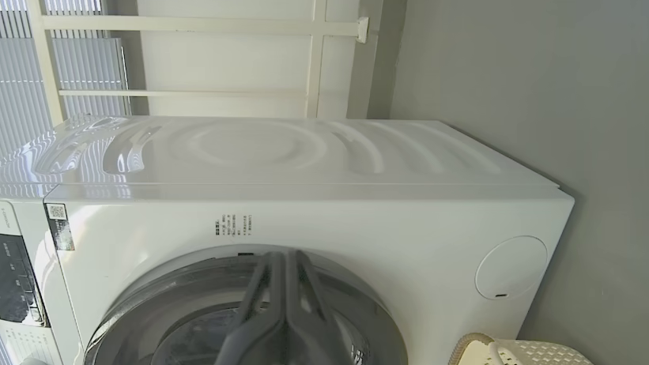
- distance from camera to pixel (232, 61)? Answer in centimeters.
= 114.1
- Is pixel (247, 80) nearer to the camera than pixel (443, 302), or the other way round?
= pixel (443, 302)
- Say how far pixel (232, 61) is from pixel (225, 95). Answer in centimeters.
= 10.1
